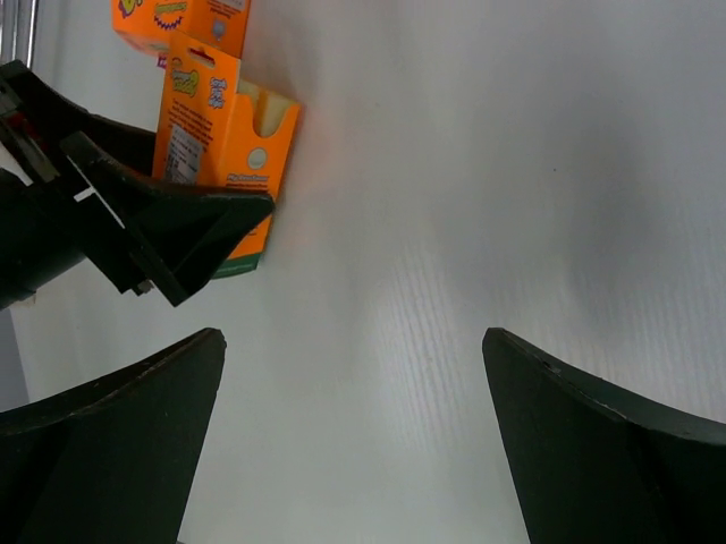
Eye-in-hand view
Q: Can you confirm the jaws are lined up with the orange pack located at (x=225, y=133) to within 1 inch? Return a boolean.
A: False
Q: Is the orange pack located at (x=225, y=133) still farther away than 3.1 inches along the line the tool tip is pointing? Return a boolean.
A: True
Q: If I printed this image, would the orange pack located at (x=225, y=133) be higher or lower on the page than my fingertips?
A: Higher
